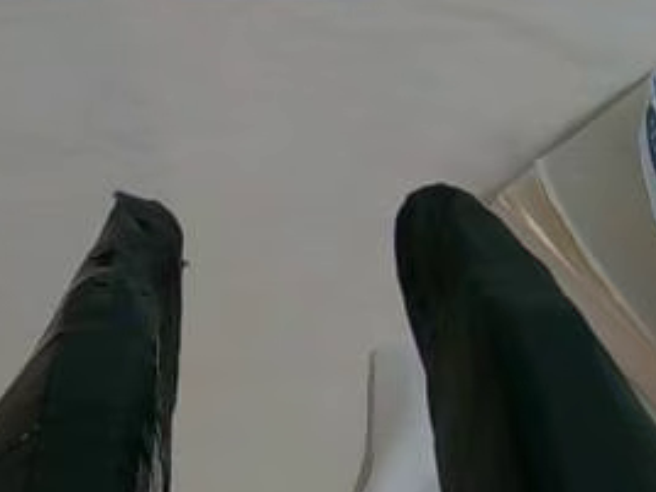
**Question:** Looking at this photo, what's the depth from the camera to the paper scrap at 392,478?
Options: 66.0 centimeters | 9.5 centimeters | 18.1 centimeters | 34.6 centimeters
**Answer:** 34.6 centimeters

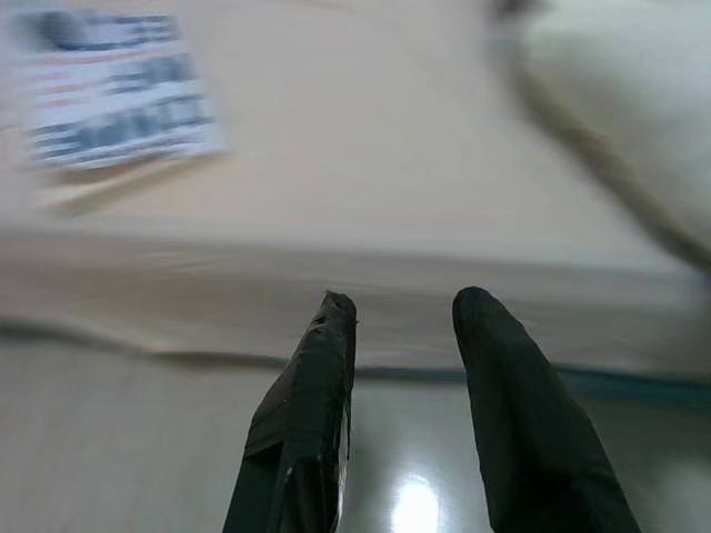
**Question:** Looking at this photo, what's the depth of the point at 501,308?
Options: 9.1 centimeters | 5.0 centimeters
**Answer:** 9.1 centimeters

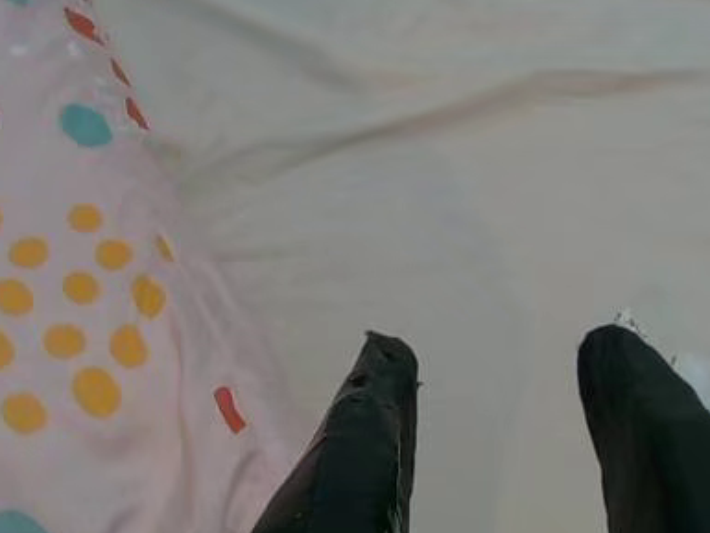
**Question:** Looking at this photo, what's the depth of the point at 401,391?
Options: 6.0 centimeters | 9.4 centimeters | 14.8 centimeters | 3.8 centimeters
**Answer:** 9.4 centimeters

